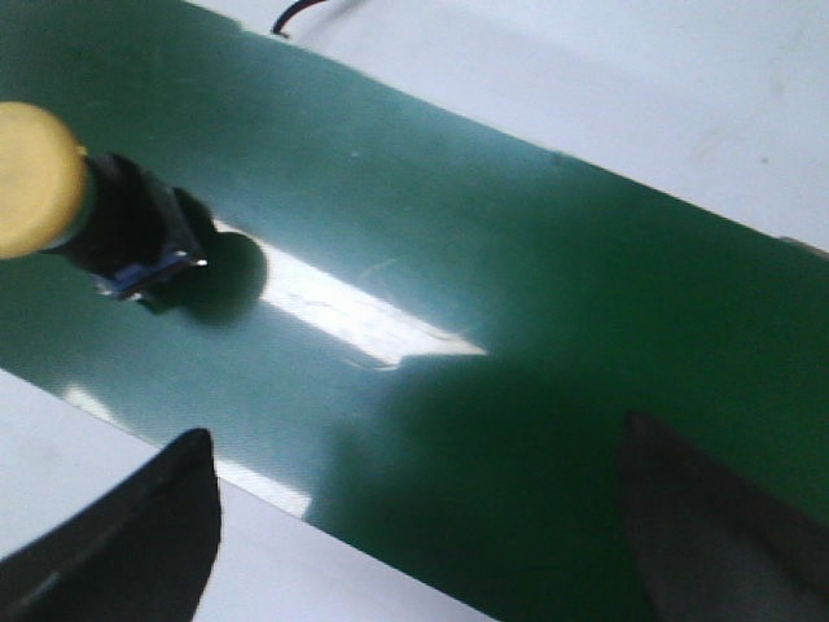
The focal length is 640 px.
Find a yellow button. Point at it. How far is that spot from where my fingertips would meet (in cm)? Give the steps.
Where the fingertips would meet: pixel (426, 471), depth: about 11.7 cm
Yellow button: pixel (42, 156), depth: about 11.7 cm
Forward = object depth - fingertip depth = 11.7 - 11.7 = 0.0 cm
Right of the fingertips: about -7.0 cm
Down from the fingertips: about -5.7 cm
Straight-line distance = sqrt(forward^2 + right^2 + down^2) = sqrt(0.0^2 + (-7.0)^2 + (-5.7)^2) = 9.0 cm
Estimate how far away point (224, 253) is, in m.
0.218
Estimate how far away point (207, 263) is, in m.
0.218
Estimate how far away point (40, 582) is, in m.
0.070
